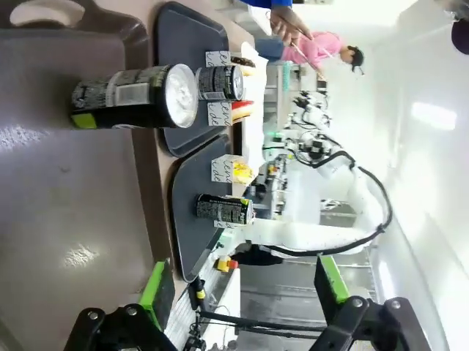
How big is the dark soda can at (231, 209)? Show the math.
Actual size ≈ 11.8 cm
Edges: (195, 206), (253, 212)
Apparent size = √((253 - 195)² + (212 - 206)²) = 58 px
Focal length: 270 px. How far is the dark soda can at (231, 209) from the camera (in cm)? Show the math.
Depth = focal length × actual size / apparent size = 270 × 11.8 / 58 = 54.9 cm
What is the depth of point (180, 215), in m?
0.483
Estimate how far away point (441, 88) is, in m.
2.281
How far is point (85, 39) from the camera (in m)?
0.221
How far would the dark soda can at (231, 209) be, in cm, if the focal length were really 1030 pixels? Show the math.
Depth = focal length × actual size / apparent size = 1030 × 11.8 / 58 = 209.6 cm
